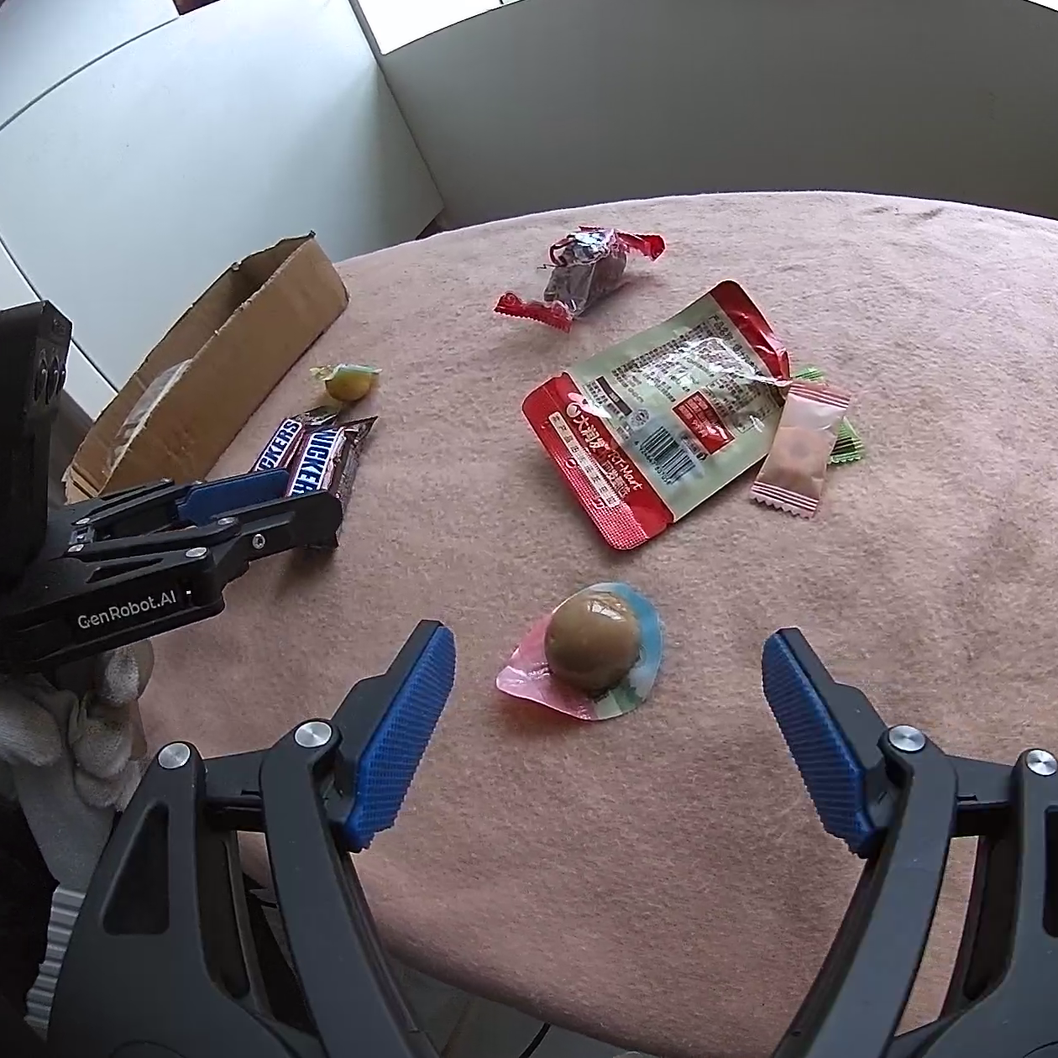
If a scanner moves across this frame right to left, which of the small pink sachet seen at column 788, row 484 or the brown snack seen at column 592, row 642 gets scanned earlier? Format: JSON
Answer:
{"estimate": "the small pink sachet"}
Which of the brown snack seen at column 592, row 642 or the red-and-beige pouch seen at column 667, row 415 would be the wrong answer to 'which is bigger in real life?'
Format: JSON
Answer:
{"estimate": "the brown snack"}
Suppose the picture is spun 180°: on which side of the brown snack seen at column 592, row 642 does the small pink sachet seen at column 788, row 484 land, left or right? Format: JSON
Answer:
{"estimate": "left"}
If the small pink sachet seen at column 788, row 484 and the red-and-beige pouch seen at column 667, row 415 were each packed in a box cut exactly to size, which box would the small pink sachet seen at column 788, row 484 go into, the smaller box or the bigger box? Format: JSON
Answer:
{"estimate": "the smaller box"}
